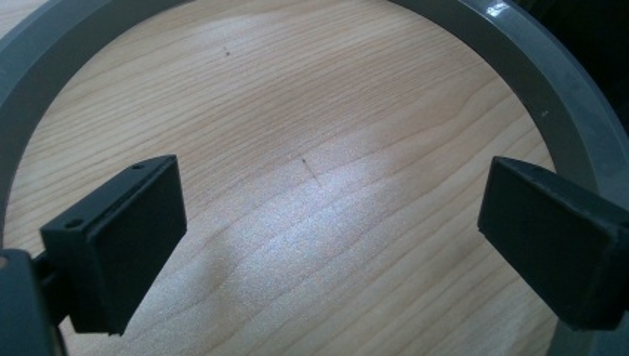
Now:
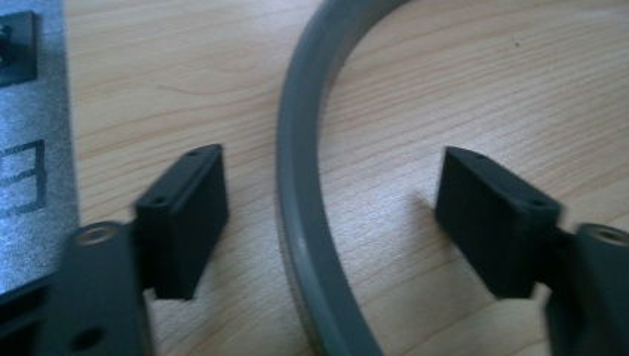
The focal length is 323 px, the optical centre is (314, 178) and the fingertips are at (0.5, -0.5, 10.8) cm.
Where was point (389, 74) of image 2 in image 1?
[99, 99]
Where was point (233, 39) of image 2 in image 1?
out of view
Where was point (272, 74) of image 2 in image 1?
out of view
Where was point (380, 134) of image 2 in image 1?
[77, 157]
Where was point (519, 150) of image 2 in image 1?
[202, 152]
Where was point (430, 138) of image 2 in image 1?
[124, 154]
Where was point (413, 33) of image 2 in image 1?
[132, 55]
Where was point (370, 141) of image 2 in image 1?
[64, 165]
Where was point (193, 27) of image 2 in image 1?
out of view
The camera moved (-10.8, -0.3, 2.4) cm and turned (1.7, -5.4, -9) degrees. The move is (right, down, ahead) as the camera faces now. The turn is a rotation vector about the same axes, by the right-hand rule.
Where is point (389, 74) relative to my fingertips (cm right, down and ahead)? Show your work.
Match in image 1: (99, 99)
Lens distortion: small
With the camera's turn undone = (99, 99) rotated by (-1.7, 5.4, 9) degrees = (155, 85)
Parallax in x = 155 - 389 = -234 px
Pixels from centre = 155 - 314 = -159 px
Depth = (focal length × move right - pixels from centre × move ahead) / parallax = (323 × (-10.8) - (-159) × 2.4) / (-234) = (-3488.4 - (-381.6)) / (-234) = -3106.8 / (-234) = 13.3 cm
Right of the camera = (x - centre x) × depth / focal length = (389 - 314) × 13.3 / 323 = 3.1 cm
Down from the camera = (y - centre y) × depth / focal length = (74 - 178) × 13.3 / 323 = -4.3 cm
Offset = (right, down, depth) - fingertips = (3.1, -4.3, 13.3) - (0.5, -0.5, 10.8) = (2.6, -3.8, 2.5) cm
If I closed now, would that point be between the fingertips? no
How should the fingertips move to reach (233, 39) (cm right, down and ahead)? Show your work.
Match in image 1: out of view, so can't triangulate
Depth ≈ 13.7 cm
Right of the camera = (x - centre x) × depth / focal length = (233 - 314) × 13.7 / 323 = -3.4 cm
Down from the camera = (y - centre y) × depth / focal length = (39 - 178) × 13.7 / 323 = -5.9 cm
Offset = (right, down, depth) - fingertips = (-3.4, -5.9, 13.7) - (0.5, -0.5, 10.8) = (-3.9, -5.4, 2.9) cm
If I closed now, would that point be between the fingertips? no
